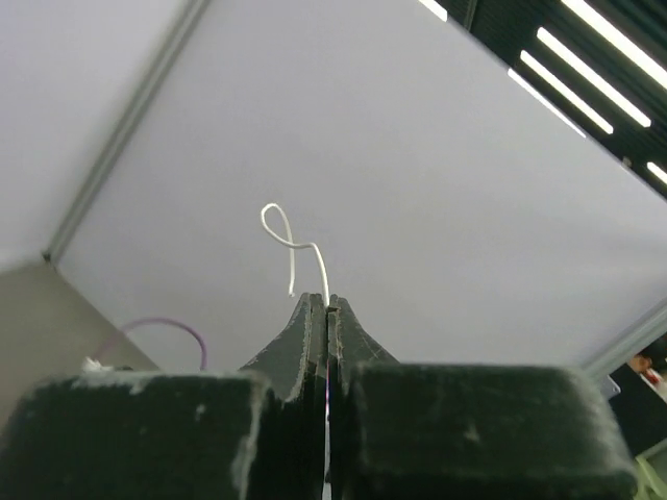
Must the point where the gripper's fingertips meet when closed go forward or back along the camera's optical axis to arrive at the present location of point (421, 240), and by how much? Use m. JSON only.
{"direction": "forward", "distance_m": 0.629}

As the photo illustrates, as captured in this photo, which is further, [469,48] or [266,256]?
[266,256]

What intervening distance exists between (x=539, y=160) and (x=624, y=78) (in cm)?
227.7

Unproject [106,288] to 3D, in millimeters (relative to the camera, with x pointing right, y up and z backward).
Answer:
(-546, -86, -975)

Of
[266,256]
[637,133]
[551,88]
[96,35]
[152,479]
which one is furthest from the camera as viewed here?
[551,88]

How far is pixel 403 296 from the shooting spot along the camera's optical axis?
0.81 meters

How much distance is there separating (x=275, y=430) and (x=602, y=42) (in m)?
2.94

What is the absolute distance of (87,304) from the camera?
0.93 m

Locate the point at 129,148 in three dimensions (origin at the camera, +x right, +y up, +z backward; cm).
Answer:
(-44.3, 22.4, -87.8)

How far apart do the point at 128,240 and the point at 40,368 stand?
312 millimetres

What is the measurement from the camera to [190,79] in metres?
0.81

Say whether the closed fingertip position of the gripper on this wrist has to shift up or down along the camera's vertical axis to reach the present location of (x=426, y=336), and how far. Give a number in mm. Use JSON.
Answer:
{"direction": "down", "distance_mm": 151}

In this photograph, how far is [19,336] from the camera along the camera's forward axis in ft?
2.51

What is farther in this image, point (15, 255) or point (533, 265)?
point (15, 255)

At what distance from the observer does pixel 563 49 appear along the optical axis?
8.104 ft

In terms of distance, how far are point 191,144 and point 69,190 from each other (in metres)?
0.30

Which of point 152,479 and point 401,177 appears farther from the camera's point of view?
point 401,177

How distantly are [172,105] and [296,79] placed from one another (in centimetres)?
27.1

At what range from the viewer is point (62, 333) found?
82.8 centimetres

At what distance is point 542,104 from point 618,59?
7.158 feet

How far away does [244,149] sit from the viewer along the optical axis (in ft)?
2.69

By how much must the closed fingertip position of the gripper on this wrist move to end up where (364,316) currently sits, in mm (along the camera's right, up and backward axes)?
(64, -113, -690)

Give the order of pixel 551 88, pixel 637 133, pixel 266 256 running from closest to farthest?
1. pixel 266 256
2. pixel 637 133
3. pixel 551 88

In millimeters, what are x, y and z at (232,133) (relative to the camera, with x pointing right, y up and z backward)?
(-203, 237, -817)

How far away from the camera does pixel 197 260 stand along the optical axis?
901 millimetres

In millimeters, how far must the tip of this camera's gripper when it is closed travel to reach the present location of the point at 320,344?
55

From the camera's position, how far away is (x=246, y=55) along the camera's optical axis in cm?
77.7
